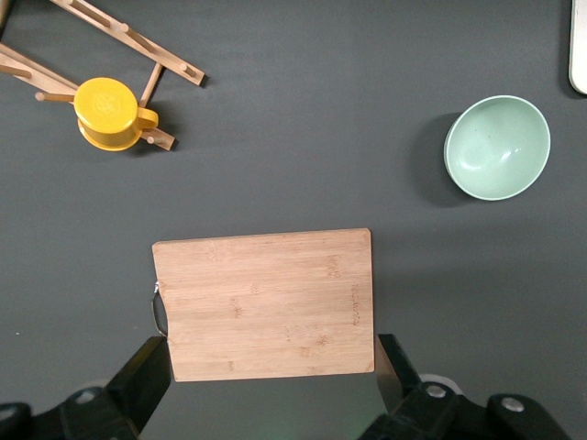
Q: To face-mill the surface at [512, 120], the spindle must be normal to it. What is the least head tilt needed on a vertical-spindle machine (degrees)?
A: 56°
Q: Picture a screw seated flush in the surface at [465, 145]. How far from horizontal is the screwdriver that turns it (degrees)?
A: 80°
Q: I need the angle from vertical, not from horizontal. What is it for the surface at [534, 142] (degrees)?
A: 32°
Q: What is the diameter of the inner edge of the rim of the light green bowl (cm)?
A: 12.3 cm
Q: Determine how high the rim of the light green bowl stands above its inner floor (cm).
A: 4.9 cm
